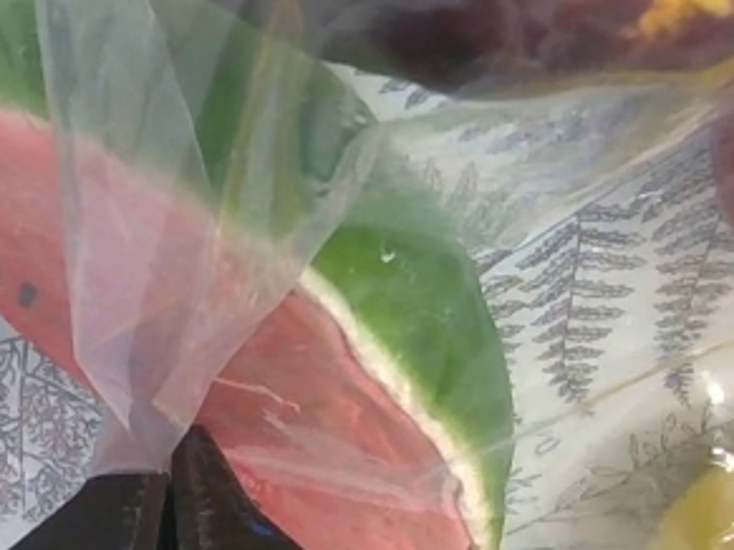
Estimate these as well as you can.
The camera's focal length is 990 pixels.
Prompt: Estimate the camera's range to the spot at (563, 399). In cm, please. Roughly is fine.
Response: 19

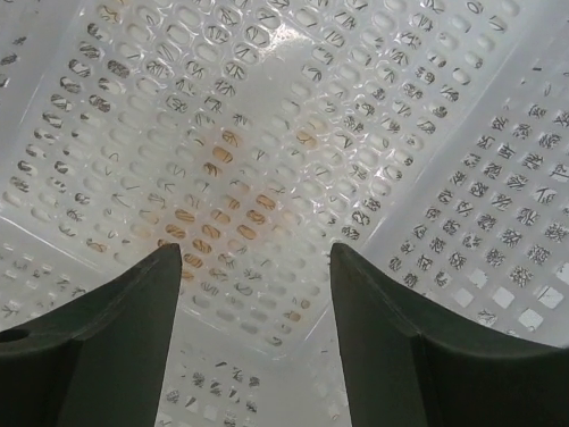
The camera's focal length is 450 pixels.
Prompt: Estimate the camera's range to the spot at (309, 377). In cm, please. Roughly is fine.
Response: 26

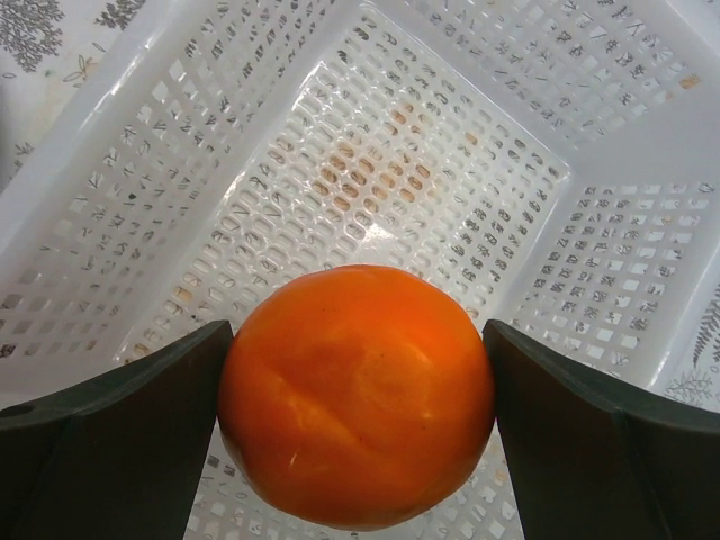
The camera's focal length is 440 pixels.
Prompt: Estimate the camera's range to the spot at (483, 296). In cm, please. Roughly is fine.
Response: 30

